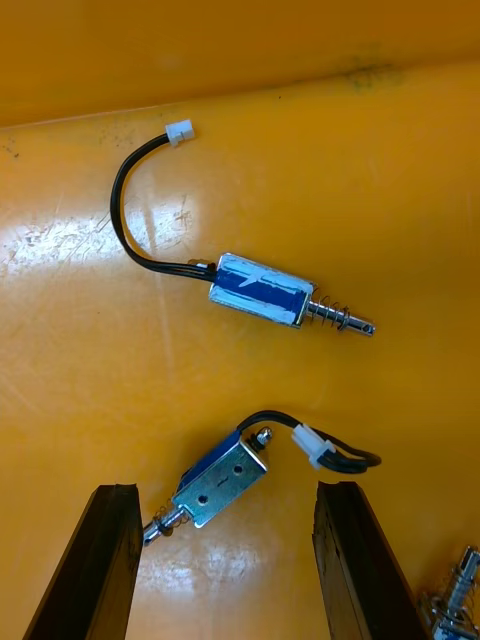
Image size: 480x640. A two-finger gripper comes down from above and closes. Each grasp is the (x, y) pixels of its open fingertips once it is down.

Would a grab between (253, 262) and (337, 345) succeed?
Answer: No

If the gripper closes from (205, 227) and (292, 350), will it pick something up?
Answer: Yes

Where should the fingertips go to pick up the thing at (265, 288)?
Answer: [[228, 341], [268, 230]]

